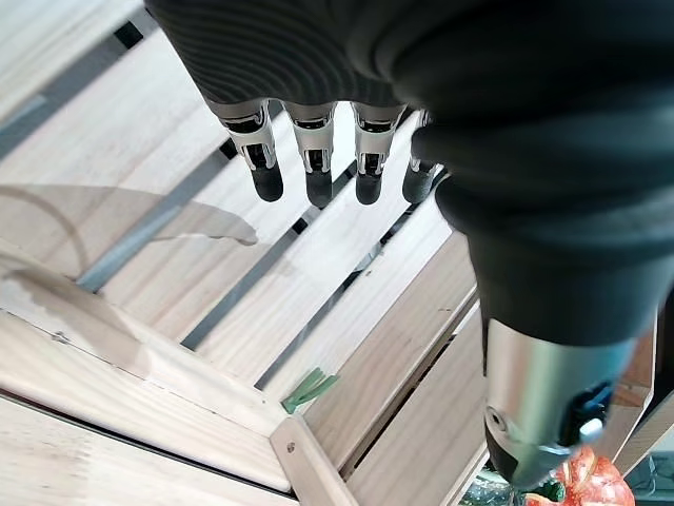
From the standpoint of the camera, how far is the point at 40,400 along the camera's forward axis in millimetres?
130

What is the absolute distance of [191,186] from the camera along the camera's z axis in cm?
21.0

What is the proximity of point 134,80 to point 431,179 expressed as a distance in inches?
6.73

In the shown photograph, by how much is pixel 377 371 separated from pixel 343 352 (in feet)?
0.12

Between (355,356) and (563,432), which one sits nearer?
(563,432)

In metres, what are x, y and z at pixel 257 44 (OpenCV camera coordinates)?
(-0.018, -0.047, 0.069)

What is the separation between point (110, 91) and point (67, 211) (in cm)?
7.0

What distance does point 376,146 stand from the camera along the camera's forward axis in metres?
0.14

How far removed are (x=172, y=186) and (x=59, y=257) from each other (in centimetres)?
7.3

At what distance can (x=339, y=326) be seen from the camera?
30.1 cm

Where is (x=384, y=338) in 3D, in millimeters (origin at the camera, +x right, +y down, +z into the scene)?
(38, 63, 313)

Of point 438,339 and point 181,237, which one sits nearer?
point 181,237

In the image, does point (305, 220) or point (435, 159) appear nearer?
point (435, 159)

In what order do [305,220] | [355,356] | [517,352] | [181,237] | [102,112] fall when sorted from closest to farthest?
[517,352] → [102,112] → [181,237] → [305,220] → [355,356]

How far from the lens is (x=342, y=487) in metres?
0.23

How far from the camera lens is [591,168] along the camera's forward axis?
4.3cm

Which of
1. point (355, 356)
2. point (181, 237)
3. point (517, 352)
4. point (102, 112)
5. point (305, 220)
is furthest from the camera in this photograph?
point (355, 356)

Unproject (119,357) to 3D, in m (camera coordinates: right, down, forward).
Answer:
(-0.127, 0.048, 0.187)

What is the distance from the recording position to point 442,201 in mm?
64

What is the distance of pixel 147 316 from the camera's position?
21.9cm

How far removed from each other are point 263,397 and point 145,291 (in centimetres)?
12.8

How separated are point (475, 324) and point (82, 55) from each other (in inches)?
12.33

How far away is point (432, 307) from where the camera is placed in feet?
1.01
